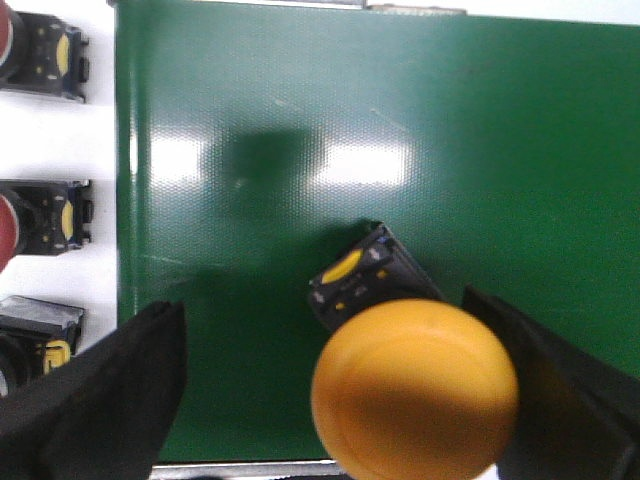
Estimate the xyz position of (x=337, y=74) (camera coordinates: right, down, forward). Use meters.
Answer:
(0.005, -0.046, 0.157)

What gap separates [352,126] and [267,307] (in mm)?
66

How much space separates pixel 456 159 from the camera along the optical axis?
16.3 cm

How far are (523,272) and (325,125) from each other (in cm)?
8.4

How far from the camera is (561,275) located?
0.170 metres

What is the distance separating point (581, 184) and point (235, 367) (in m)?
0.132

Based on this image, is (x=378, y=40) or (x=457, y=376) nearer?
(x=457, y=376)

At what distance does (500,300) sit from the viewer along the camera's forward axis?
11.7 cm

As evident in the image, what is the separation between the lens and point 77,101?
0.689 ft

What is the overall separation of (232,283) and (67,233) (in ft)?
0.241

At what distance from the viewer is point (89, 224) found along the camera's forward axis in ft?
0.727

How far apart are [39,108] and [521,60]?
0.196 metres

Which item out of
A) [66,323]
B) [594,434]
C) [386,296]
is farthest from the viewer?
[66,323]

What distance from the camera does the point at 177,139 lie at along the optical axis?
0.511ft

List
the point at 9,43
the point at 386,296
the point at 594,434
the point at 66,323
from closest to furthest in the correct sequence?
the point at 594,434, the point at 386,296, the point at 9,43, the point at 66,323

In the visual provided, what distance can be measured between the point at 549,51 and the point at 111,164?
0.181 metres

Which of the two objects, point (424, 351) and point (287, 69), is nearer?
point (424, 351)

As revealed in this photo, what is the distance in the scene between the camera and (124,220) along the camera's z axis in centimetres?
15.9

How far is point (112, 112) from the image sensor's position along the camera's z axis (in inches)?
8.58

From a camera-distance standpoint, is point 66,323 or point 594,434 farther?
point 66,323

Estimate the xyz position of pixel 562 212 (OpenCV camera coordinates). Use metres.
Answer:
(0.082, -0.002, 0.168)

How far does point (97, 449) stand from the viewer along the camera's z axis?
7.9 cm

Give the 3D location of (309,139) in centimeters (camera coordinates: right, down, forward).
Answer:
(-0.4, -2.5, 15.9)
